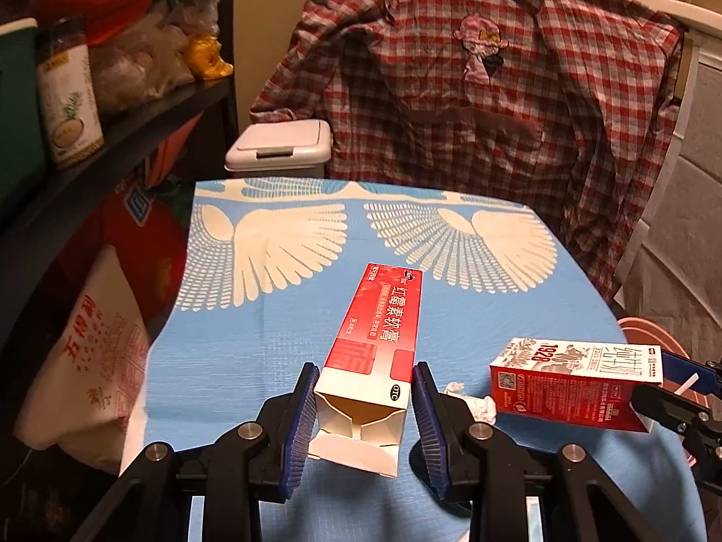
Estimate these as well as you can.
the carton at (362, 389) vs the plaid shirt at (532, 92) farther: plaid shirt
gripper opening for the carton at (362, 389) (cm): 3
